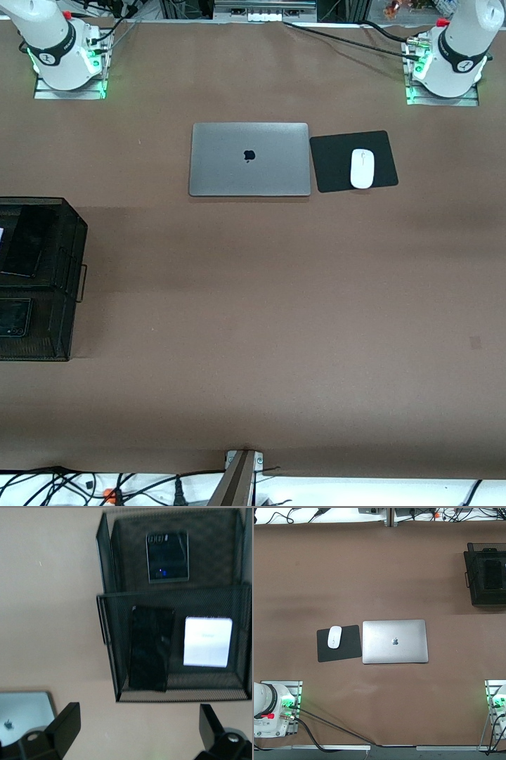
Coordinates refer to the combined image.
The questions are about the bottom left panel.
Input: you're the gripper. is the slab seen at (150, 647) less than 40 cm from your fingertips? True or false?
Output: true
